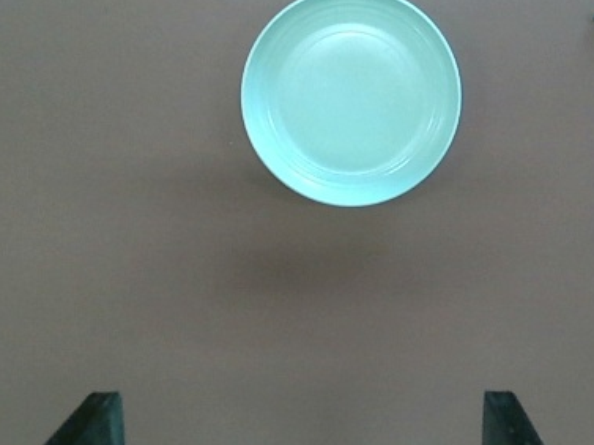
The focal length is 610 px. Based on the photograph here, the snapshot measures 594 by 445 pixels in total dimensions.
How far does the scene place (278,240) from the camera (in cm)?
60.8

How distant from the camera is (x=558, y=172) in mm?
568

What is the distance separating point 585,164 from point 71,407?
1.905ft

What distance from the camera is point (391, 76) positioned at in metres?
0.550

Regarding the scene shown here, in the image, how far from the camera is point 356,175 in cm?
57.8

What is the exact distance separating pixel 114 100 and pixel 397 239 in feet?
0.987

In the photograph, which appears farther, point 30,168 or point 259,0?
point 30,168

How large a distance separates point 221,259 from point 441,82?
0.273m

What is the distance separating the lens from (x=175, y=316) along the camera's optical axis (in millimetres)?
639

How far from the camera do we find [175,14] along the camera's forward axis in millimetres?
550

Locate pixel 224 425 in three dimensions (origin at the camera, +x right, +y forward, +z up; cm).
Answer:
(-7.5, 67.3, -21.3)

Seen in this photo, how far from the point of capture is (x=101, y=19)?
0.556 m

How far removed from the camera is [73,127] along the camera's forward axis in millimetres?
589

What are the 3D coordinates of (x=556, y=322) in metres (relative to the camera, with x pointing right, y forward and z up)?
(0.266, 0.613, -0.102)

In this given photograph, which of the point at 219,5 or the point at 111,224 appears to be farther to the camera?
the point at 111,224

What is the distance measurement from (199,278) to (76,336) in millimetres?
145

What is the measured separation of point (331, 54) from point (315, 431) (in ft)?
1.290

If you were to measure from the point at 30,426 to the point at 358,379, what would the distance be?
35.4cm

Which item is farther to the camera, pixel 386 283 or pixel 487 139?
pixel 386 283

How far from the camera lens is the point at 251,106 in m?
0.549

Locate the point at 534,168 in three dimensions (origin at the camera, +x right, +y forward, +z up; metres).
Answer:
(0.229, 0.569, 0.052)
